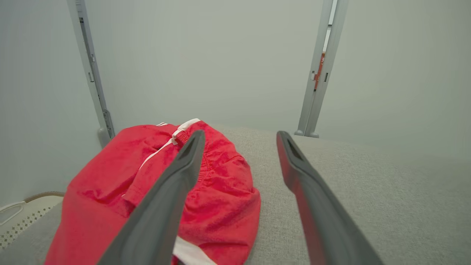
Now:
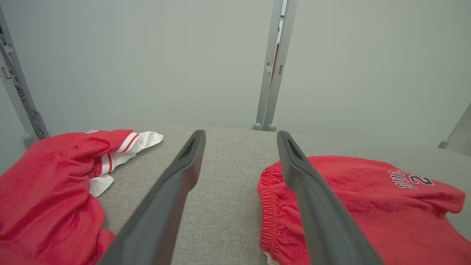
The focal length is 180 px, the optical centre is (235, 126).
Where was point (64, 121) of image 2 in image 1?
[127, 119]
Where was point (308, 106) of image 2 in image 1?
[355, 114]
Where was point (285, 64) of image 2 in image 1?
[331, 71]
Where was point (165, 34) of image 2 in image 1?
[217, 46]
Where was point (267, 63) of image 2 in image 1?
[312, 71]
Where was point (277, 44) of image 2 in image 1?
[323, 53]
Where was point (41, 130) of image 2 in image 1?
[109, 126]
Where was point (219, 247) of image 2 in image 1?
[271, 231]
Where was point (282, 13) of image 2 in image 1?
[330, 22]
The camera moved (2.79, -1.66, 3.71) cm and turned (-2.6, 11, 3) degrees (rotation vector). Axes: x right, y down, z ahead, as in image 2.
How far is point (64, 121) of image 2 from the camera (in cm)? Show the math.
In image 1: (127, 119)
Lens distortion: too large to triangulate
Estimated depth ≈ 79.3 cm
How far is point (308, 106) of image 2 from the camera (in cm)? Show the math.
In image 1: (355, 114)
Lens distortion: small
Corrected for the turn = (355, 114) rotated by (2.6, -11, -3) degrees = (310, 102)
Disparity in y = 102 - 106 = -4 px, too small to triangulate
Estimated depth ≈ 79.0 cm
